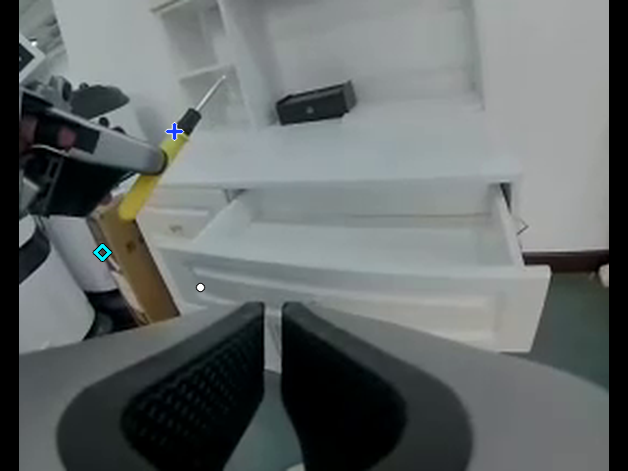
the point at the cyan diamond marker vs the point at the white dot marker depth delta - 48.3 cm
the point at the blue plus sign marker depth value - 26.0 cm
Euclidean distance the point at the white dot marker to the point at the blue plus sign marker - 39.1 cm
